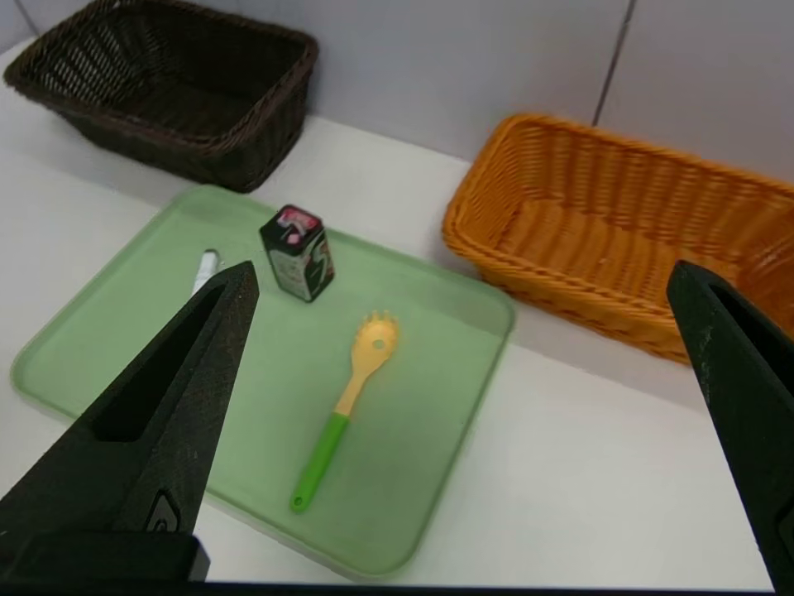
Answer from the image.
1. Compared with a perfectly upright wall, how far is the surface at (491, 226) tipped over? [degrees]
22
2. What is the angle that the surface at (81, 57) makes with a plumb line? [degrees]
9
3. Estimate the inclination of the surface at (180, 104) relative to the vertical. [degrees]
89
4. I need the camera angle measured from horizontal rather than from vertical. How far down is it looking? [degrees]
55
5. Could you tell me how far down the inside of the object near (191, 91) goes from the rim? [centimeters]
9.2
